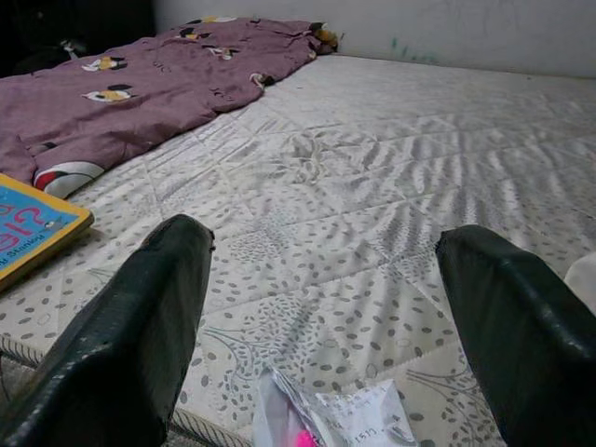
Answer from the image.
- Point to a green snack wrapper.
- I can't spot any green snack wrapper.
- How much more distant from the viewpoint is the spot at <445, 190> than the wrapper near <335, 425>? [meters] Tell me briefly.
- Around 0.274 m deeper.
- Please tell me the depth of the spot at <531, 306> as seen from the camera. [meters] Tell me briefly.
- Roughly 0.064 m.
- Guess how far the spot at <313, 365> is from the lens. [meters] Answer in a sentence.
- Its depth is about 0.276 m.
